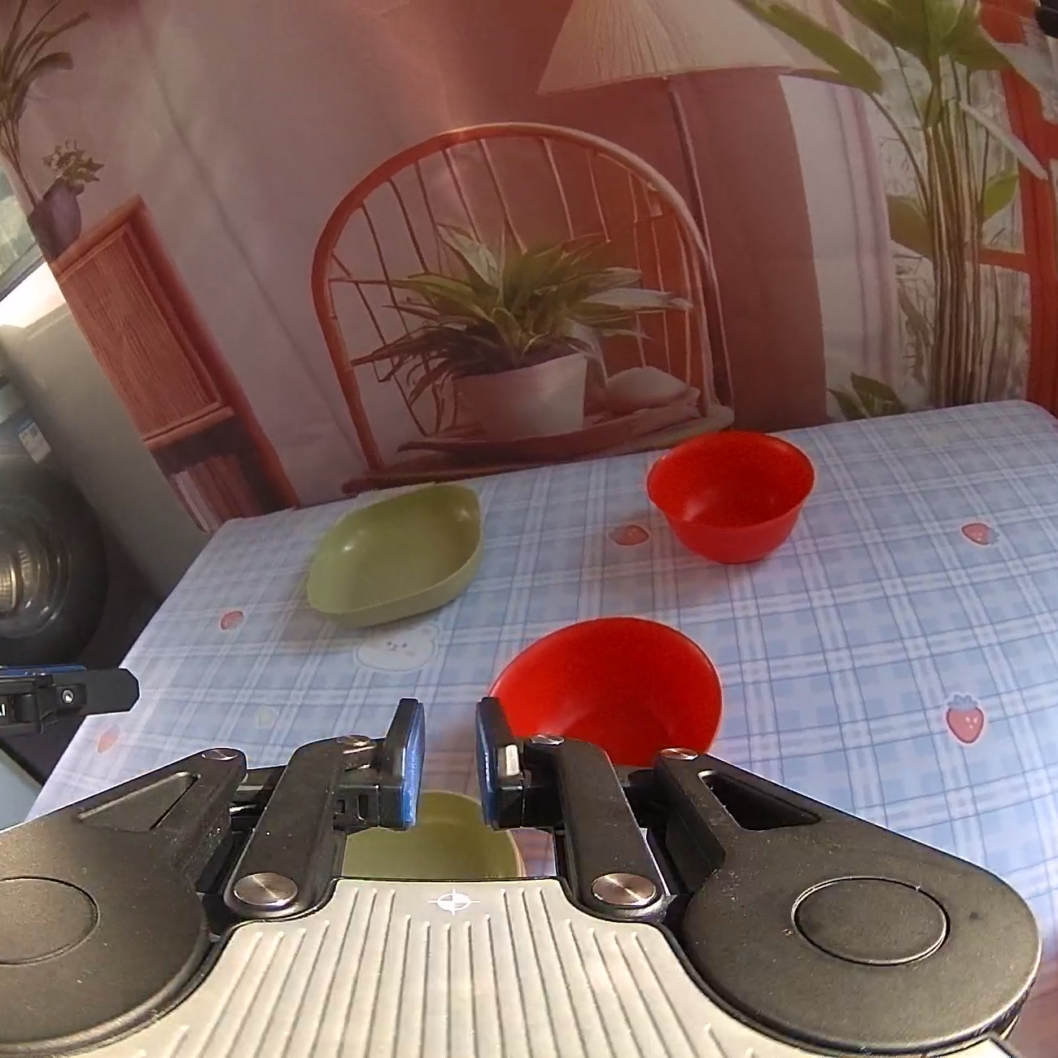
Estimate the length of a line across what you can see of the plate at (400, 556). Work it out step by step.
Physical span ≈ 14.4 cm
Edges: (307, 583), (481, 532)
Span in the image = √((481 − 307)² + (583 − 532)²) = 181 px
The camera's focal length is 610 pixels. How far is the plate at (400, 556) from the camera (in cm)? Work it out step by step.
Distance = focal length × physical span ÷ span in the image = 610 × 14.4 ÷ 181 = 48.5 cm
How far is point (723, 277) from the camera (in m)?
0.492
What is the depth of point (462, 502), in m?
0.498
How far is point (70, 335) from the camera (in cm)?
106.3
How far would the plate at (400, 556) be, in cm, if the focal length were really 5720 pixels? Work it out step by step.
Distance = focal length × physical span ÷ span in the image = 5720 × 14.4 ÷ 181 = 455.1 cm
